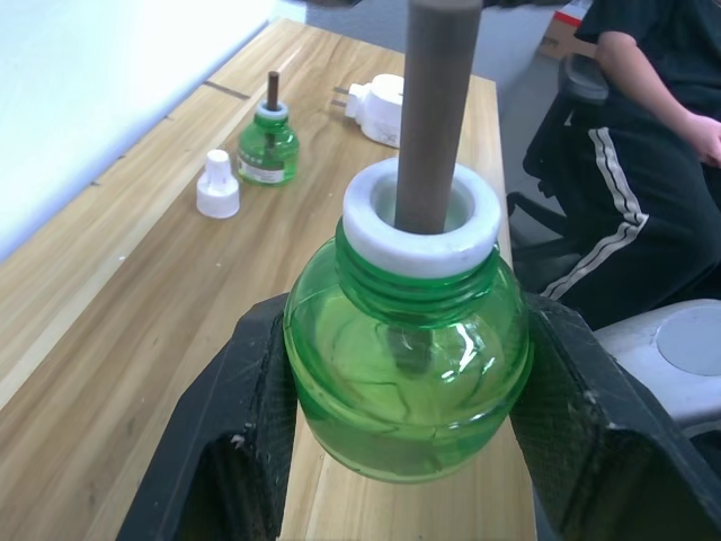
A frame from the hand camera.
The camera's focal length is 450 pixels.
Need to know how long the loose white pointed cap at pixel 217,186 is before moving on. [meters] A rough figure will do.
0.04 meters

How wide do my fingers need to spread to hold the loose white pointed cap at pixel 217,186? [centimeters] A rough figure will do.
2 centimeters

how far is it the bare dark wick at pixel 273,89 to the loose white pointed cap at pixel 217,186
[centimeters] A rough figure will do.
7 centimeters

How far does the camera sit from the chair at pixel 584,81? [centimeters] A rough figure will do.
82 centimeters

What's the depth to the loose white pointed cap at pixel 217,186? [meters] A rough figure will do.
0.26 meters

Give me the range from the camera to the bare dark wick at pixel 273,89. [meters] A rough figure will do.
0.27 meters

